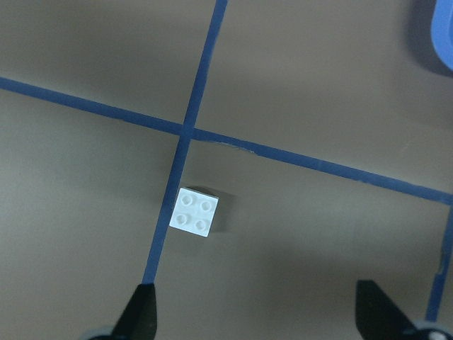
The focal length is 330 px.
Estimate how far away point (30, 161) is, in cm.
27.9
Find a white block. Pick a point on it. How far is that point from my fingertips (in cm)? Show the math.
Where the fingertips would meet: at (253, 289), depth ≈ 16.0 cm
White block: at (194, 210), depth ≈ 25.6 cm
Forward = object depth - fingertip depth = 25.6 - 16.0 = 9.6 cm
Right of the fingertips ≈ -3.9 cm
Down from the fingertips ≈ -2.7 cm
Total distance = sqrt(forward^2 + right^2 + down^2) = sqrt(9.6^2 + (-3.9)^2 + (-2.7)^2) = 10.7 cm
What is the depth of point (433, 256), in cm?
27.5
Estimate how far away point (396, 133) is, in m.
0.279
